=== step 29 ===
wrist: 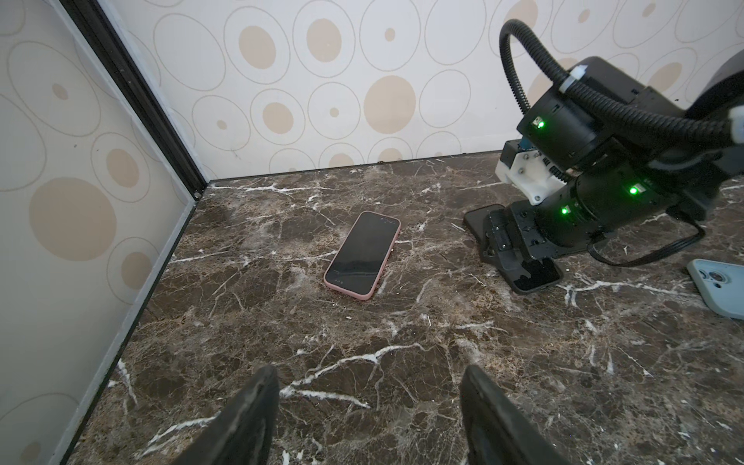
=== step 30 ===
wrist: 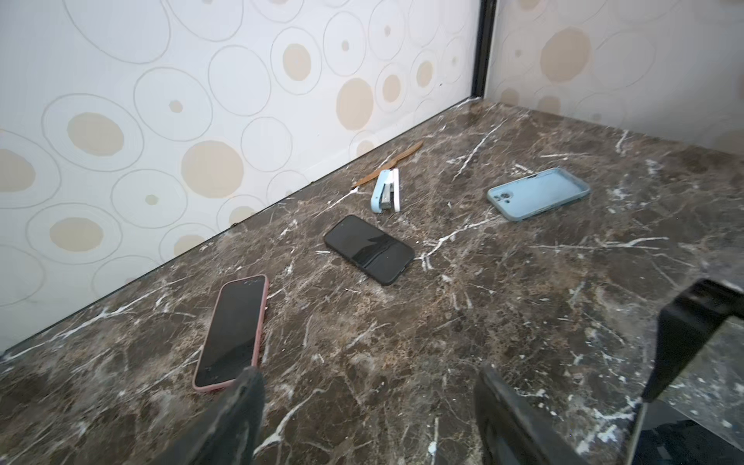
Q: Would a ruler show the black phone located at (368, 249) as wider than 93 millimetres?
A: No
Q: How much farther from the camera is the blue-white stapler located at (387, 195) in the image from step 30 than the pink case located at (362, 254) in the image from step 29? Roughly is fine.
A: 86 millimetres
